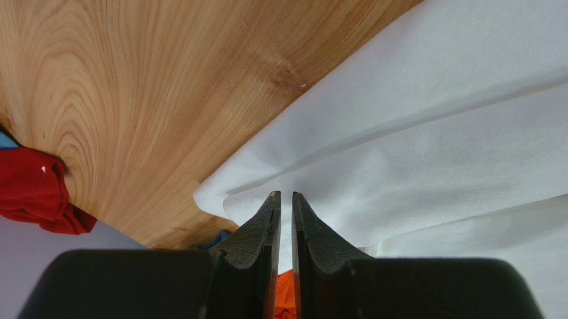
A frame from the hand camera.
To place the red cloth near 44,203 at the white cloth near 419,144, would a person move it down or up in the picture?
Answer: Up
When the red cloth near 44,203 is the comparison point, does the white cloth near 419,144 sit closer to the camera or farther from it?
Answer: Closer
Left or right: which way does the white cloth near 419,144 travel to reach the red cloth near 44,203 in this shot?
Answer: Left
